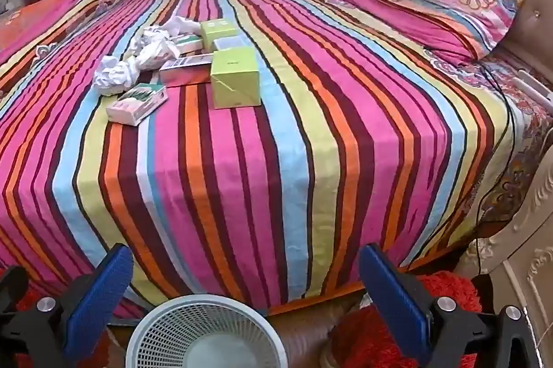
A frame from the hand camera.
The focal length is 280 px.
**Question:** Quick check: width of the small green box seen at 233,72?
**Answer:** 5.5 centimeters

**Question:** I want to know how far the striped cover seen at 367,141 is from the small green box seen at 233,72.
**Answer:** 17.2 centimeters

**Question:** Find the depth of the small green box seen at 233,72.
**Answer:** 30.3 centimeters

